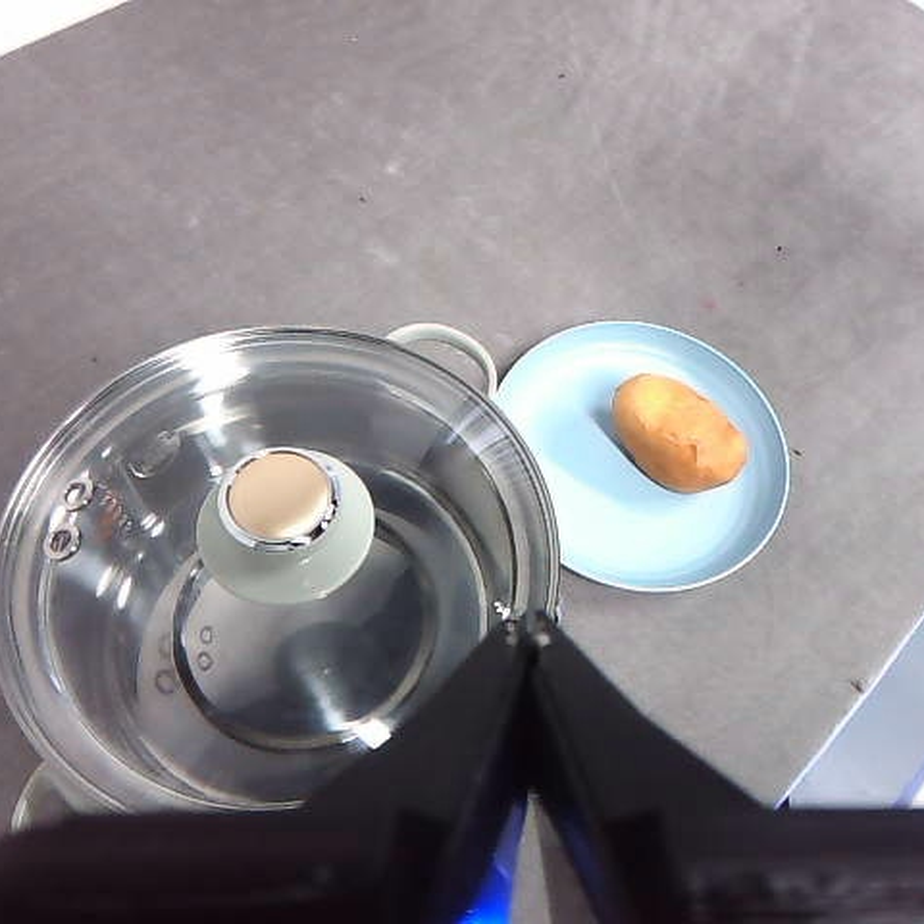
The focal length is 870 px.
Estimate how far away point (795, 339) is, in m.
0.658
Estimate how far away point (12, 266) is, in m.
0.609
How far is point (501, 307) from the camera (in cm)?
64.1
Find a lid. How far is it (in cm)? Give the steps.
Position in the image: (272, 559)
Edges: (27, 733), (470, 389)
Apparent size = √((470 - 27)² + (733 - 389)²) = 561 px
Actual size ≈ 24.2 cm
Distance from the camera = focal length × actual size / apparent size = 870 × 24.2 / 561 = 37.5 cm
